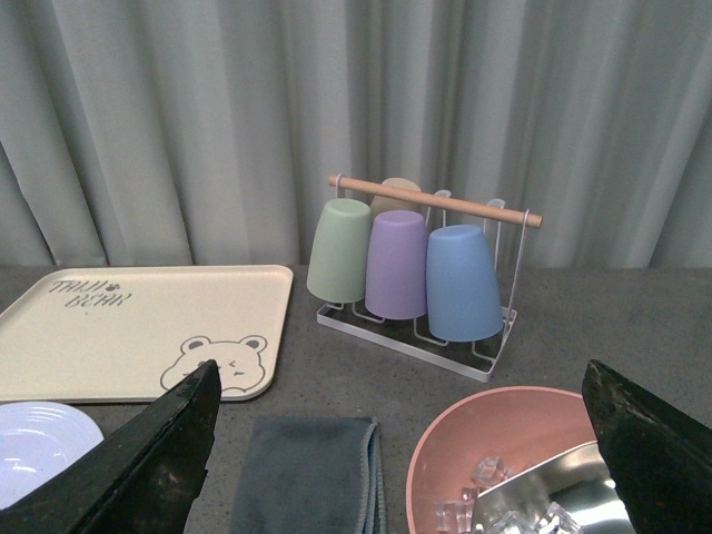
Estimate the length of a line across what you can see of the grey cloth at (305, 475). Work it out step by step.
Real size: about 12.6 cm
Opposite edges: (240, 475), (382, 475)
Size in pixels = 382 - 240 = 142 px
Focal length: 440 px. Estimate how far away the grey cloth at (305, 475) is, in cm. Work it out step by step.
Distance from the camera = focal length * real size / size in pixels = 440 * 12.6 / 142 = 39.0 cm
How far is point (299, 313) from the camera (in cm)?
61.9
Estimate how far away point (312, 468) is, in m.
0.391
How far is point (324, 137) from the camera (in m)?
0.635
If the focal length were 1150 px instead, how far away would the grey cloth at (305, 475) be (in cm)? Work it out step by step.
Distance from the camera = focal length * real size / size in pixels = 1150 * 12.6 / 142 = 102.0 cm
